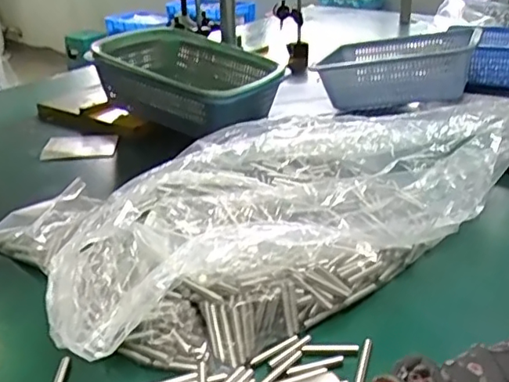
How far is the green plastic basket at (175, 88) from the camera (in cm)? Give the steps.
Edge pixels: (89, 50), (270, 109)
Real size ≈ 34.0 cm
Apparent size = √((270 - 89)² + (109 - 50)²) = 190 px
Focal length ≈ 550 px
Depth = focal length × real size / apparent size = 550 × 34.0 / 190 = 98.4 cm
